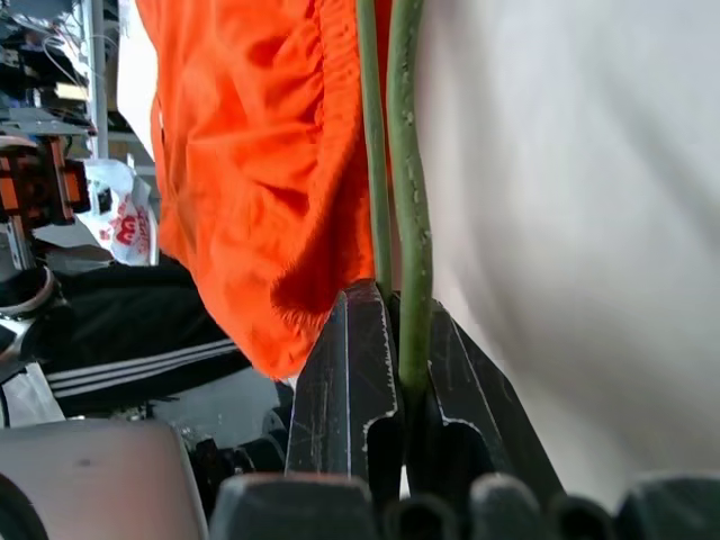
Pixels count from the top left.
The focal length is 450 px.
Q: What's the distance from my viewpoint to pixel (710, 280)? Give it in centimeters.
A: Approx. 7.5 centimeters.
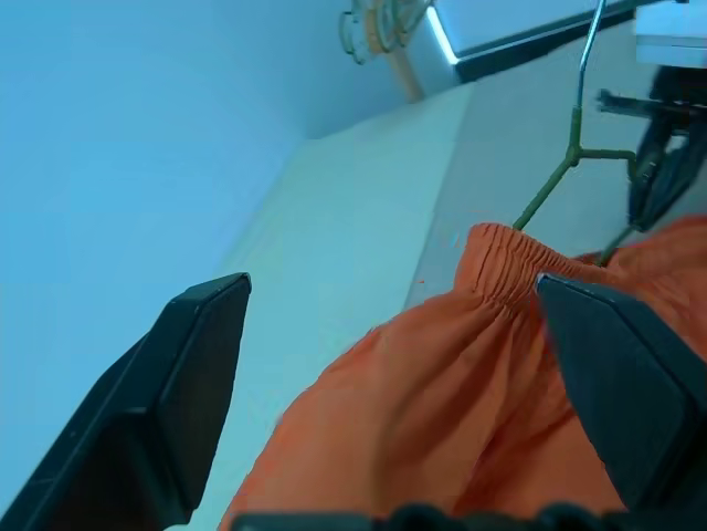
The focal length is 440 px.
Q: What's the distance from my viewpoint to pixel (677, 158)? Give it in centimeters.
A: Approx. 26.7 centimeters.
